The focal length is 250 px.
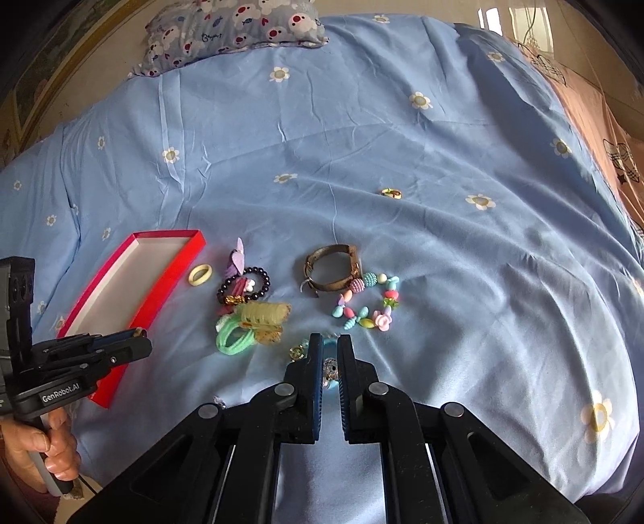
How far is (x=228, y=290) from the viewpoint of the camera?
266mm

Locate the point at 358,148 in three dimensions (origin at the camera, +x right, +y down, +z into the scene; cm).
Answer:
(5.9, -24.6, 43.0)

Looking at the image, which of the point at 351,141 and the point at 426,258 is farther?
the point at 351,141

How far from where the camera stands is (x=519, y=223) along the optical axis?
0.814ft

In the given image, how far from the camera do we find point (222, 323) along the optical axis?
0.688ft

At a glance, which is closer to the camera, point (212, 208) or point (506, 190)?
point (506, 190)

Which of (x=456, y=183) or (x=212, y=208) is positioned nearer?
(x=456, y=183)

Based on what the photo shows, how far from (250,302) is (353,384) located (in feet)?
0.492

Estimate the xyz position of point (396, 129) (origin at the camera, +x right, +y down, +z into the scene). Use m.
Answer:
(0.139, -0.293, 0.420)

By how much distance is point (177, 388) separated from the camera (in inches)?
6.92

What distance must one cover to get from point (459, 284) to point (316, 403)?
0.601 ft

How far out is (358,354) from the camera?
0.177 meters

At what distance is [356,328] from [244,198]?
327 millimetres

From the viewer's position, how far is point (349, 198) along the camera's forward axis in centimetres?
32.7

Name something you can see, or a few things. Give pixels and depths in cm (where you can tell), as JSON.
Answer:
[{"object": "crystal bracelet", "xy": [331, 369]}, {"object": "blue daisy-print bed sheet", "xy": [362, 153], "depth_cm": 42.4}, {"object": "watch", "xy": [332, 268], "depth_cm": 25.5}]

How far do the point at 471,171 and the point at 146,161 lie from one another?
0.744 meters

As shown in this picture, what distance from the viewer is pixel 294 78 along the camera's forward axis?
0.429 metres

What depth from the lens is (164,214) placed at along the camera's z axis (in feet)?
1.573
